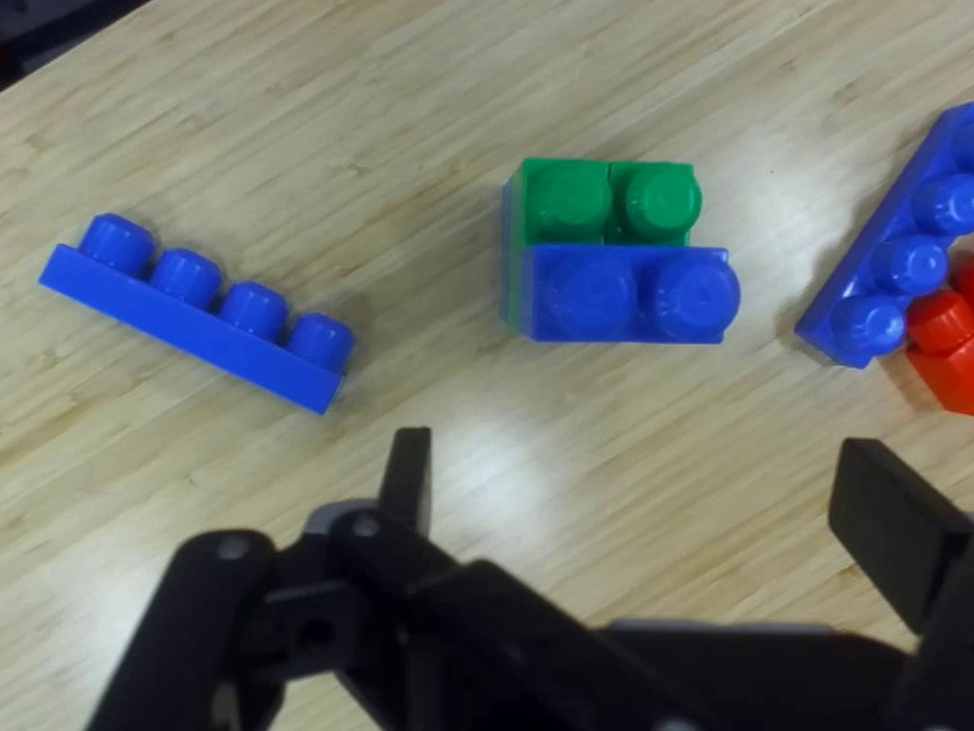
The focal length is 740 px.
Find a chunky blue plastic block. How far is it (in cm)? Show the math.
Position in the image: (159, 297)
Edge pixels: (77, 248), (340, 372)
Apparent size = √((340 - 77)² + (372 - 248)²) = 291 px
Real size ≈ 12.0 cm
Distance = focal length × real size / apparent size = 740 × 12.0 / 291 = 30.5 cm
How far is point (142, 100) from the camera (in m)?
0.330
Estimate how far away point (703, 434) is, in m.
0.365
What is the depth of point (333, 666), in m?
0.115
